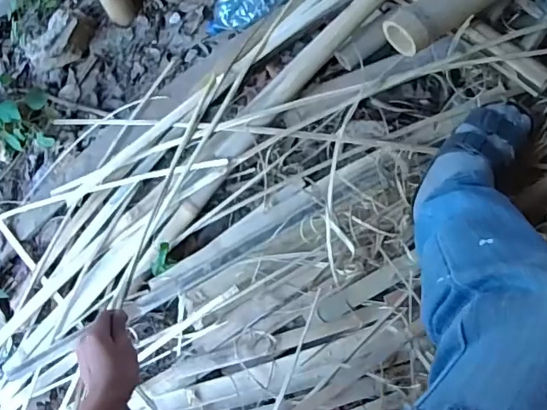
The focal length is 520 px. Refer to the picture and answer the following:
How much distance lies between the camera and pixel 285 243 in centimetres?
82.6

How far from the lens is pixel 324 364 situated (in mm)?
719

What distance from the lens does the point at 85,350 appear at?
581mm

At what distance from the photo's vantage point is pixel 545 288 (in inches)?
12.12

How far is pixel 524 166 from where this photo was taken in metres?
0.729

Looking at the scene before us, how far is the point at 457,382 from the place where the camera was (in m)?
0.312

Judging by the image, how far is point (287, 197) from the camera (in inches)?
33.58

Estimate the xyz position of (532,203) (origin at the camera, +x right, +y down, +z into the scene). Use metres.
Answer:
(0.401, -0.008, 0.744)

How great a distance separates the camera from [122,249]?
94.0 cm

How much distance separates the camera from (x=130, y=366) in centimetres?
59.0
